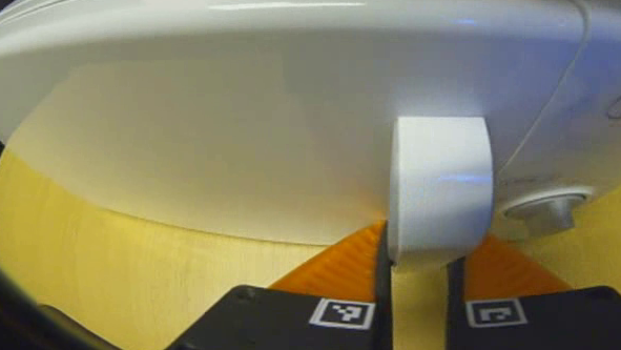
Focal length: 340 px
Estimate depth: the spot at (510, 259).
10.1 centimetres
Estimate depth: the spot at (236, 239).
25.5 centimetres
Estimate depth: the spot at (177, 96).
9.5 centimetres
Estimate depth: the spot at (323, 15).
6.0 centimetres
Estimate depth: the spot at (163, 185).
17.5 centimetres
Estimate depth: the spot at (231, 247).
25.5 centimetres
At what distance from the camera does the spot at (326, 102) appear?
8.3 centimetres
